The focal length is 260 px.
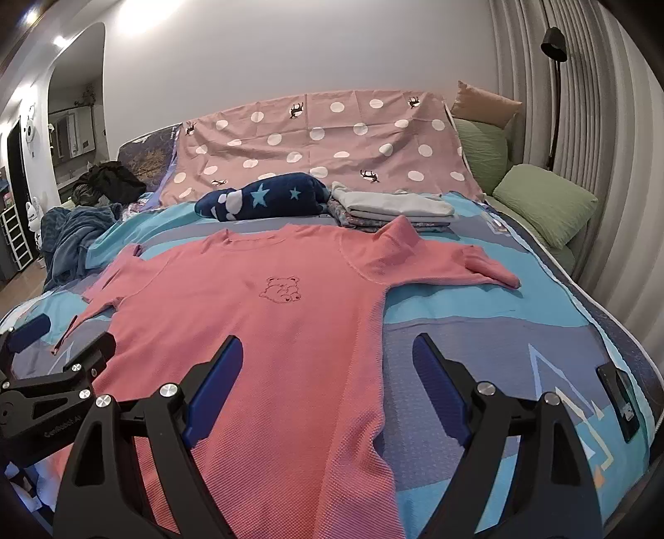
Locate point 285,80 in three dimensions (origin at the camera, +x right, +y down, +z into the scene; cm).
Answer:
(-23.3, -102.6, 109.5)

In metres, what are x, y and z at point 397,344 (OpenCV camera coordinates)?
(0.068, 0.073, 0.235)

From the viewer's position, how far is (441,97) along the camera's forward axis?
1.06 metres

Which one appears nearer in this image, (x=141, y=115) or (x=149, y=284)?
(x=149, y=284)

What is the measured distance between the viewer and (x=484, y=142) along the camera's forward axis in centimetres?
104.4

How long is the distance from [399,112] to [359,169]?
1.454 ft

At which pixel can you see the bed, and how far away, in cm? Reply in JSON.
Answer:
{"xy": [477, 332], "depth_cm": 24.1}

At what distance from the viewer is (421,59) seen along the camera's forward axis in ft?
3.31

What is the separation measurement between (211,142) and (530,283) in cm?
139.0

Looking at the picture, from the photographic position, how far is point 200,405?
0.226 ft

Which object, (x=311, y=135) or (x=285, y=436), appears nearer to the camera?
(x=285, y=436)

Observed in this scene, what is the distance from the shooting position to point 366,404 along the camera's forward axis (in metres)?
0.16

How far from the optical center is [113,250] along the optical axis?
27.71 inches

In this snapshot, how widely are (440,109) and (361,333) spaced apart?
4.388 feet

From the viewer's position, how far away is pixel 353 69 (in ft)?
3.50

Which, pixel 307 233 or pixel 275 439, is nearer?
pixel 275 439

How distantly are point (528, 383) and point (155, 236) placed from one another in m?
0.81

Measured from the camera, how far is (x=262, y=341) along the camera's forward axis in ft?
0.80
